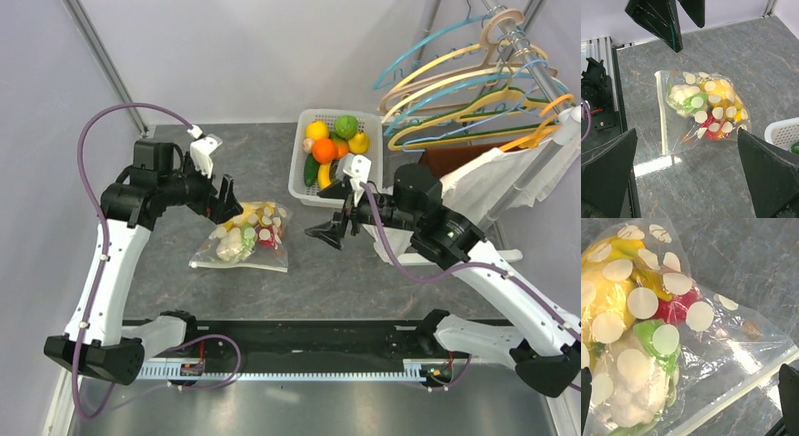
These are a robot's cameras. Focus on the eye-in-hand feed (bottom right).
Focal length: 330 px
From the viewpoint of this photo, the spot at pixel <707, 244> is 0.451 metres away.
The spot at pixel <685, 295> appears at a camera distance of 0.316 metres.
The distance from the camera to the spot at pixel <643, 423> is 0.333 metres.
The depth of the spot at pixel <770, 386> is 0.454 metres.
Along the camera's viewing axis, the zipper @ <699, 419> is 0.331 metres out.
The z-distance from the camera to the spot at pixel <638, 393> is 0.319 metres.
